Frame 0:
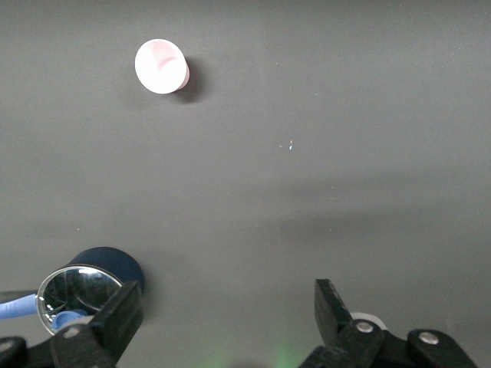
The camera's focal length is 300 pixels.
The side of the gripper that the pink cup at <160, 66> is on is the left.
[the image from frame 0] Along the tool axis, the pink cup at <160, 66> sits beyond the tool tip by 12.6 inches.
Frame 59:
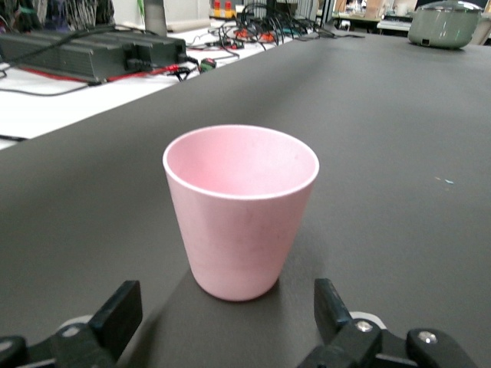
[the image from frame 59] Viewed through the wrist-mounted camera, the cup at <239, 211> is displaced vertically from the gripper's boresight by 2.2 inches up.
